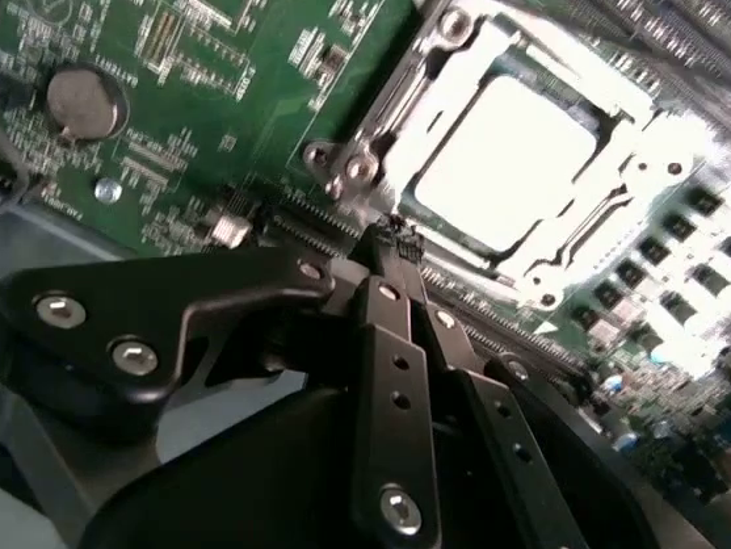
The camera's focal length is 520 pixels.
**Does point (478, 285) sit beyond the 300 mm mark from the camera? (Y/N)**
N

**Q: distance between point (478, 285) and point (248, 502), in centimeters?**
13.3

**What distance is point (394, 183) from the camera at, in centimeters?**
15.7

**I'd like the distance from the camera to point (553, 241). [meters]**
0.168

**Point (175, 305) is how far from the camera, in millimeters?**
83

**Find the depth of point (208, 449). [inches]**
2.7

